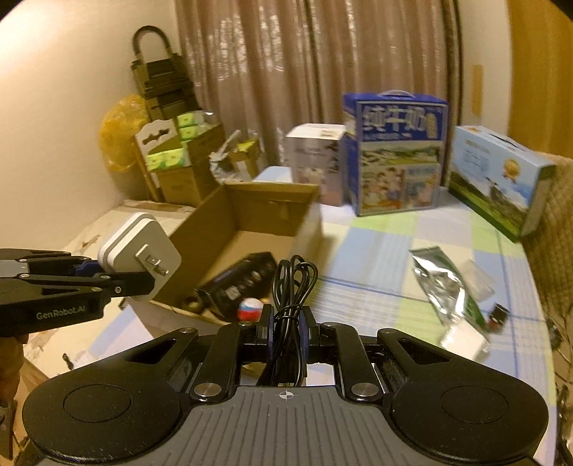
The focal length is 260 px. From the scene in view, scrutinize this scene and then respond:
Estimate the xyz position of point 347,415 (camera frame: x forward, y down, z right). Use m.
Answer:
(0.048, 0.036, 0.013)

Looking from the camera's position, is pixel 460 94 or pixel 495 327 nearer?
pixel 495 327

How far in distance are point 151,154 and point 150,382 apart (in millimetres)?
1450

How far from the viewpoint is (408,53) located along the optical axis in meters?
1.05

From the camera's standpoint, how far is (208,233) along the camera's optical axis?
0.53 meters

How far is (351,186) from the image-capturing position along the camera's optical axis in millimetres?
616

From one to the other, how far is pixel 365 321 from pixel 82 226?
175.3cm

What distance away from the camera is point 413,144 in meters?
0.51

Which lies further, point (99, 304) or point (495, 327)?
point (495, 327)

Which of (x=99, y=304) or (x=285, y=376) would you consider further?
(x=99, y=304)

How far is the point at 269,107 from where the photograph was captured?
164.3 cm

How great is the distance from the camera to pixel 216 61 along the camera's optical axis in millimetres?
1544

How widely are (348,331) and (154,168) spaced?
4.647 feet

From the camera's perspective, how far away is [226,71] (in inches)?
61.78

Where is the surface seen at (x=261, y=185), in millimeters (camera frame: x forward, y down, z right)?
(536, -126, -50)

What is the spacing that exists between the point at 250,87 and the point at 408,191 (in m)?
1.47

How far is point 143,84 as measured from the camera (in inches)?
55.35

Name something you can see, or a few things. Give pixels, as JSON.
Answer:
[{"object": "coiled black cable", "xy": [292, 286]}]
